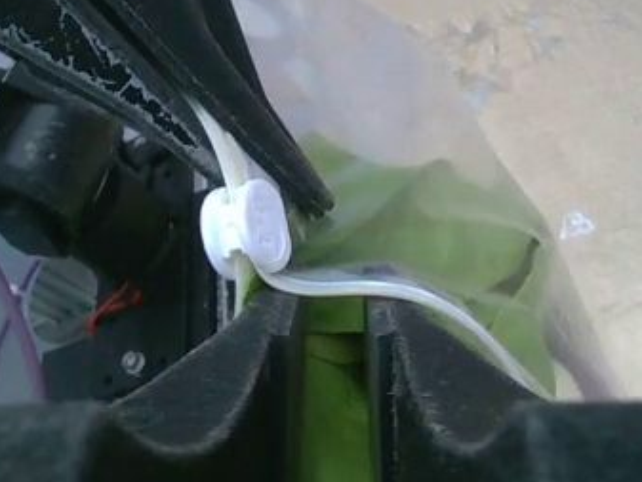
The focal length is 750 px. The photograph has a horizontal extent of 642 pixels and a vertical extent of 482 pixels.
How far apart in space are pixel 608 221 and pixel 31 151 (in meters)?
0.289

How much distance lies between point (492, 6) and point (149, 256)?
269 mm

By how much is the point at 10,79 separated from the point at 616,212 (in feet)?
1.025

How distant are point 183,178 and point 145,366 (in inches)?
5.26

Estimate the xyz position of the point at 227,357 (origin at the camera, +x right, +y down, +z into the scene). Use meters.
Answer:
(-0.012, 0.014, 0.096)

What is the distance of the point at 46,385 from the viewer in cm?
48.2

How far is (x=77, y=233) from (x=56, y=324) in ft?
0.380

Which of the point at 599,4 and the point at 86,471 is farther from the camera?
the point at 599,4

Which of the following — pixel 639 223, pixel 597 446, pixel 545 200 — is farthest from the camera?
pixel 545 200

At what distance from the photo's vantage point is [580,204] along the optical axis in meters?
0.375

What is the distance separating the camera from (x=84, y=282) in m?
0.509

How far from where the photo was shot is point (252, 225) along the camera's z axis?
125 millimetres

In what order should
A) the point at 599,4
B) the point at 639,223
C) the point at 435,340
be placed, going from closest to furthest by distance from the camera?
the point at 435,340, the point at 639,223, the point at 599,4

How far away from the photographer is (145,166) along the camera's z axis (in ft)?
1.732

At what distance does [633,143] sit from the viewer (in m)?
0.375

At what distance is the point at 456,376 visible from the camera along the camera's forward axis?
0.088 metres

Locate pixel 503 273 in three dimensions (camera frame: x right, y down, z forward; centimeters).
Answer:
(4.0, 0.7, 16.2)

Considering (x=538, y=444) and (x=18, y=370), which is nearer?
(x=538, y=444)

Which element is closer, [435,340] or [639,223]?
[435,340]

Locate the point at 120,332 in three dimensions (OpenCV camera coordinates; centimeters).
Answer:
(-12.3, 5.6, 46.9)

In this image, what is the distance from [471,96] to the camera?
44.0cm

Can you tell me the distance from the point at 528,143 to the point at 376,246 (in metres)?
0.283

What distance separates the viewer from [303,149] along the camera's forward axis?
0.523ft
